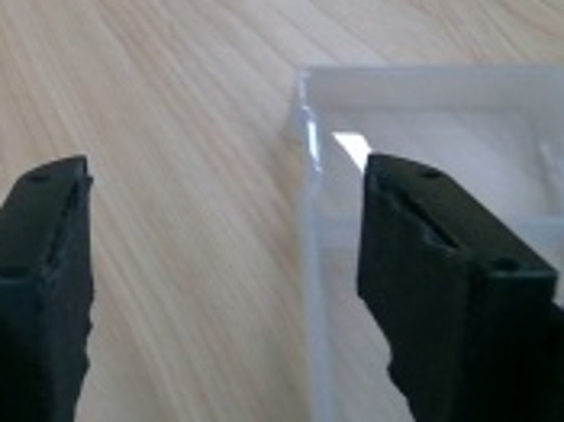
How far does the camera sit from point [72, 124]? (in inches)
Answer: Looks like 7.4in.
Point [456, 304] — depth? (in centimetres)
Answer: Roughly 7.8cm.
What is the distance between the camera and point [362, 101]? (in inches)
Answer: About 8.0in.
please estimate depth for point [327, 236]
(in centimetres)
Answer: The camera is 18.8cm from point [327, 236].
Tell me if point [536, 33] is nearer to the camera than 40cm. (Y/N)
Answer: Y
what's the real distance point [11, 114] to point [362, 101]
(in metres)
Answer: My estimate is 0.100m.
